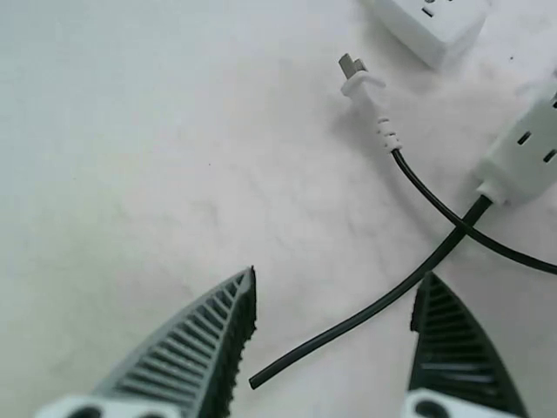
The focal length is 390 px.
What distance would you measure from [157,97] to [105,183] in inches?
2.29

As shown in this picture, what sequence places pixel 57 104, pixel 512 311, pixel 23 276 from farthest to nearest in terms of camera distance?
pixel 57 104, pixel 23 276, pixel 512 311

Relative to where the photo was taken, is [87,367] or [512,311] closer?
[512,311]

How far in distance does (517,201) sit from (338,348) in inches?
3.88

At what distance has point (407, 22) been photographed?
0.192 m

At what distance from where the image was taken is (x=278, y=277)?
190 mm

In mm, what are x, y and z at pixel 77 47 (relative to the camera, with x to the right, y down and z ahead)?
(-131, -105, 256)

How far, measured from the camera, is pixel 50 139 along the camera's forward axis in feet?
0.788

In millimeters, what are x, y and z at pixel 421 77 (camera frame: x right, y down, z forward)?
(72, -67, 201)

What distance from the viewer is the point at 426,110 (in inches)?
7.72

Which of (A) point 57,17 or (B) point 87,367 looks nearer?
(B) point 87,367

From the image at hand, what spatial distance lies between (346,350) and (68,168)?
0.185 meters

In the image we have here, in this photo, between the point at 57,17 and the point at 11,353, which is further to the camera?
the point at 57,17

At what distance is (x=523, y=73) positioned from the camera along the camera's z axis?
19.0 centimetres

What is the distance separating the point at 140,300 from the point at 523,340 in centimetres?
17.6

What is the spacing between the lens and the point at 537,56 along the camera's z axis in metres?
0.191

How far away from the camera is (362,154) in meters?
0.197

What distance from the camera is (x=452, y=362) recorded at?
88mm

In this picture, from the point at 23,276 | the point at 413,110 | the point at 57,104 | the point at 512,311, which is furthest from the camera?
the point at 57,104

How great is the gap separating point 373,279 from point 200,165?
0.108 m

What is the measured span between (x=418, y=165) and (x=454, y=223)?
3.3 cm

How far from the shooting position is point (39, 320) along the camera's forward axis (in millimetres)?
210

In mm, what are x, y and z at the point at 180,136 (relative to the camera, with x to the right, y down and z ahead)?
(-56, -41, 222)
